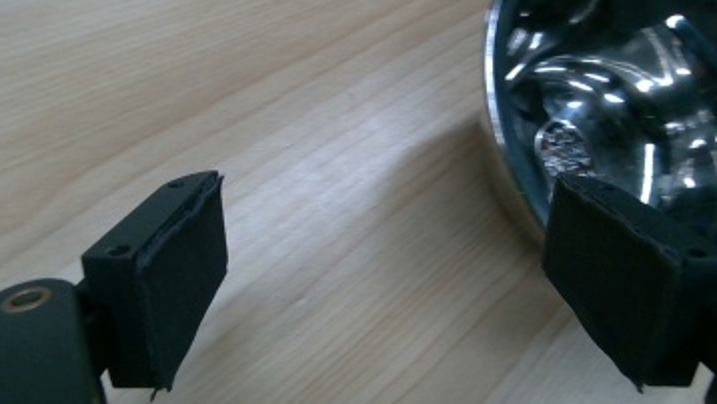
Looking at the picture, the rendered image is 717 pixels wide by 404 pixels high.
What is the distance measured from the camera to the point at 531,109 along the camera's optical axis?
0.178m

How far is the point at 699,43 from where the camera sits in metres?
0.174

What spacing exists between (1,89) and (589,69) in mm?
220

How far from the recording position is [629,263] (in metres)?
0.074

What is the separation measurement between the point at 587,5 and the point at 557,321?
0.120 metres

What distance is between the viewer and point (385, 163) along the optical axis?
16.9 centimetres

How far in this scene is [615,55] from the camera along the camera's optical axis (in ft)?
0.585

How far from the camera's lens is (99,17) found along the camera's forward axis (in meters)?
0.166

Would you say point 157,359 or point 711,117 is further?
point 711,117

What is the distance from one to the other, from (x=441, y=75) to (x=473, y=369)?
123 millimetres

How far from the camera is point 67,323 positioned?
60mm

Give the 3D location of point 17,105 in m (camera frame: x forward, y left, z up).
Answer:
(0.145, 0.115, 0.033)

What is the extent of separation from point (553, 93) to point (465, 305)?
96 millimetres

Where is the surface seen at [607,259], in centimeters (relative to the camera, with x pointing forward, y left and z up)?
(8.0, -4.6, -1.1)

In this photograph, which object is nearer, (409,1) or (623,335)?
(623,335)

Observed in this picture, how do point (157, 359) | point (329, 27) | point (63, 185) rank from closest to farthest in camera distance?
1. point (157, 359)
2. point (63, 185)
3. point (329, 27)

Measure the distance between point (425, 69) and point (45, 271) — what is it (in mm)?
160

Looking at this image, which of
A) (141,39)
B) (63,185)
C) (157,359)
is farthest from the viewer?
(141,39)

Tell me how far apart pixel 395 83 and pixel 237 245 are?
96 millimetres

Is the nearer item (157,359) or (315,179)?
(157,359)

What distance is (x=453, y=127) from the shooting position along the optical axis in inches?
7.25

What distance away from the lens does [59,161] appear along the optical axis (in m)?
0.141

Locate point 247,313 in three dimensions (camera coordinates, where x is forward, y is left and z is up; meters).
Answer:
(0.136, 0.035, -0.035)
